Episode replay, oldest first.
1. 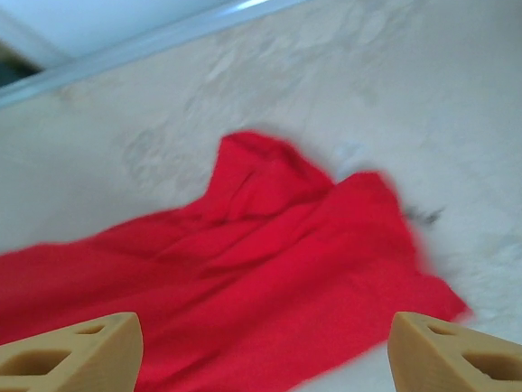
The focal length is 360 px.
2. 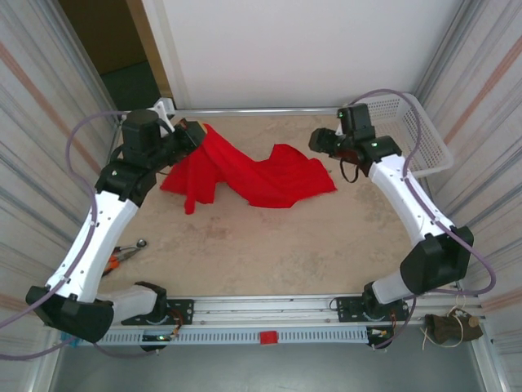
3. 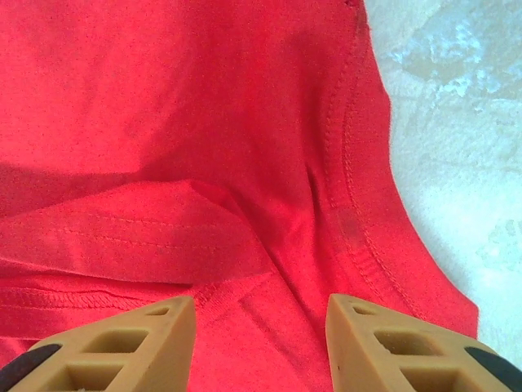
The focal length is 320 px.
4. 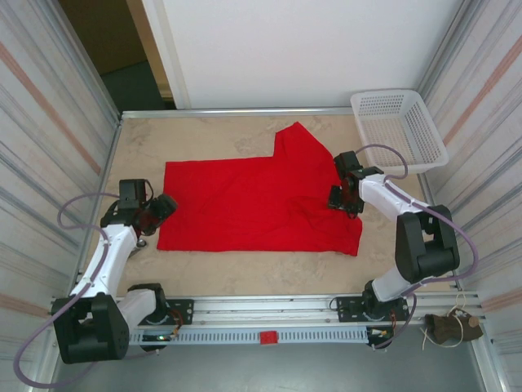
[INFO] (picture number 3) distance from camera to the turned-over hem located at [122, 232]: 4.8 in
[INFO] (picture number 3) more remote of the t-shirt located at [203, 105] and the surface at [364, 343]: the t-shirt located at [203, 105]
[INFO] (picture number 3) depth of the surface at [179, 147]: 5.0 in
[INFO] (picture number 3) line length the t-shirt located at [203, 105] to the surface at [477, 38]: 4.0 in
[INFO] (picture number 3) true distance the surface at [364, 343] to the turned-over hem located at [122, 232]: 3.7 in
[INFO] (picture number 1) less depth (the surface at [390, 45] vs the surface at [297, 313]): the surface at [297, 313]
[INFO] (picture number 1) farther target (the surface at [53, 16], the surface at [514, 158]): the surface at [53, 16]
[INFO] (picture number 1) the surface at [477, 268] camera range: 11.1 in
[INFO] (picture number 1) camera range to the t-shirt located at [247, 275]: 12.9 in
